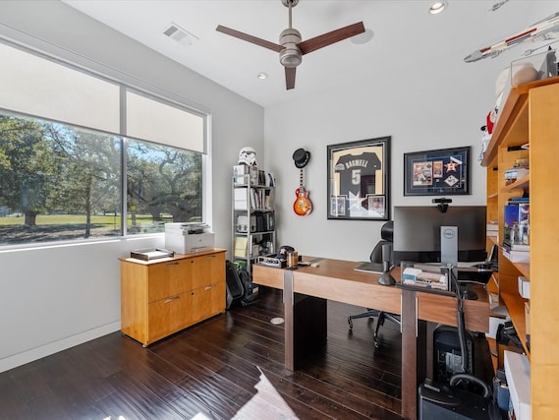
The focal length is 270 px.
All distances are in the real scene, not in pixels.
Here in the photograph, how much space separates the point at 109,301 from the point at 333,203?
9.69ft

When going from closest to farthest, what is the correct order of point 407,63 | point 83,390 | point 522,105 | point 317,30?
1. point 522,105
2. point 83,390
3. point 317,30
4. point 407,63

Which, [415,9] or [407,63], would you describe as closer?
[415,9]

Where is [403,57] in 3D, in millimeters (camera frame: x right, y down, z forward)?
(1460, -1789, 3070)

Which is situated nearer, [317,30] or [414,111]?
[317,30]

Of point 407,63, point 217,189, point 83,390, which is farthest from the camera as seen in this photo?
point 217,189

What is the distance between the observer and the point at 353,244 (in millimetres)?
3759

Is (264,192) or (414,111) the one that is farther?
(264,192)

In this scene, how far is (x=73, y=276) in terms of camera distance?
254 centimetres

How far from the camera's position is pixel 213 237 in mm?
3335

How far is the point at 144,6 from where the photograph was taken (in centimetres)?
243

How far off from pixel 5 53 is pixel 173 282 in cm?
234

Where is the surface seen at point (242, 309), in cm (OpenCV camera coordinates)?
(-47, 126, 341)

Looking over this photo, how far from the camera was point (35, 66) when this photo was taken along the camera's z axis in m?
2.37

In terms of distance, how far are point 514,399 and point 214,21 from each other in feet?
11.1

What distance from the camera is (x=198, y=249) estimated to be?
3130 millimetres

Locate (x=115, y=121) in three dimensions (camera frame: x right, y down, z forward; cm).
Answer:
(-171, -92, 286)

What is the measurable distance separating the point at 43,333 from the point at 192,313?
1214 mm

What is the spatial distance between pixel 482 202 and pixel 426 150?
2.77 ft

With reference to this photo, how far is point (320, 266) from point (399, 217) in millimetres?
799

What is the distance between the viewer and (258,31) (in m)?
2.66

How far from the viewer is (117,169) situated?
2939 mm

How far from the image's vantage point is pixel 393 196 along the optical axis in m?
3.45
